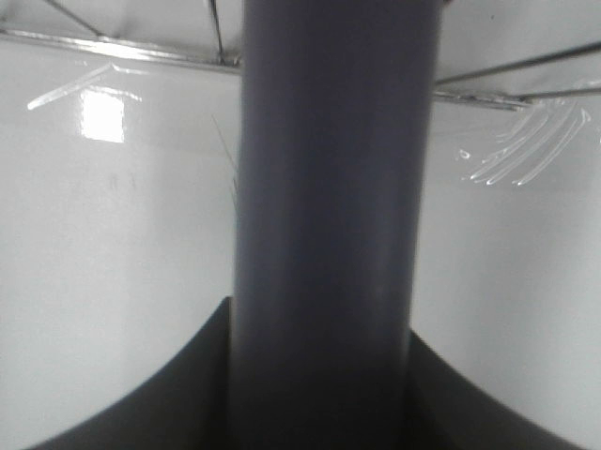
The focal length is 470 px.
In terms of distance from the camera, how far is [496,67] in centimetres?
18.2

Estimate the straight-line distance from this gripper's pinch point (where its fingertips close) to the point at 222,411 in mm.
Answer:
42

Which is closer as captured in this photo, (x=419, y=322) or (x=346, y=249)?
(x=346, y=249)

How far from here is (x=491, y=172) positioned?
193 millimetres

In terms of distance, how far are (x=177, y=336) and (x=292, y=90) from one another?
147 millimetres

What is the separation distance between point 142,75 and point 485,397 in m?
0.149

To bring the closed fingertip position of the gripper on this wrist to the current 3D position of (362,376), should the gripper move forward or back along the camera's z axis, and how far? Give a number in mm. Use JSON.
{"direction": "back", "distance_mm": 40}

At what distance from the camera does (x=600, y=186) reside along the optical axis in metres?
0.200

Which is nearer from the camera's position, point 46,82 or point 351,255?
point 351,255

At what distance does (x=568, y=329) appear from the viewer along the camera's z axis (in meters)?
0.216

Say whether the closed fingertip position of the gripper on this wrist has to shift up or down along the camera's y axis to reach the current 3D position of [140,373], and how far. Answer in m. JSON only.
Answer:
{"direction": "down", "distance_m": 0.038}

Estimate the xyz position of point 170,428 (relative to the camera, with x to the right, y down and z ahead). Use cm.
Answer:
(-1.8, 3.0, 6.4)

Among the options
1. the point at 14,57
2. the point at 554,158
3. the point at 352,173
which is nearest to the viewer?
the point at 352,173

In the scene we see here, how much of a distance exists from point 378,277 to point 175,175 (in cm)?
11.8

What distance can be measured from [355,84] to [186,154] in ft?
0.376

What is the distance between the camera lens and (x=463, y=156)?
0.624 ft

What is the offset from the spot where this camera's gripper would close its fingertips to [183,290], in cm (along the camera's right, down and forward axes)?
(-4.8, 0.2, 7.1)

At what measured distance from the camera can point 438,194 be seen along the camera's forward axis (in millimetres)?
193

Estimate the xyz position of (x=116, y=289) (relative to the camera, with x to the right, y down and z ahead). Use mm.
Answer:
(-73, 32, 188)

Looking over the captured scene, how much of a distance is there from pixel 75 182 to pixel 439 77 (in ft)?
0.469

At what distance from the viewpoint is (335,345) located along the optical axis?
3.09 inches

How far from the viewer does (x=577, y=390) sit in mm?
224

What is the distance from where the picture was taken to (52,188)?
17.6 cm

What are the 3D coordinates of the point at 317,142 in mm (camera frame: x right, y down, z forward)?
(3, -11, 77)

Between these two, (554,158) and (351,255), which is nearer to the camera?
(351,255)

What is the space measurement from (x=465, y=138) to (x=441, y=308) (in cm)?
7.4

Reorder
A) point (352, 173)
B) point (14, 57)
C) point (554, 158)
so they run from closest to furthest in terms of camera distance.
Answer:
1. point (352, 173)
2. point (14, 57)
3. point (554, 158)
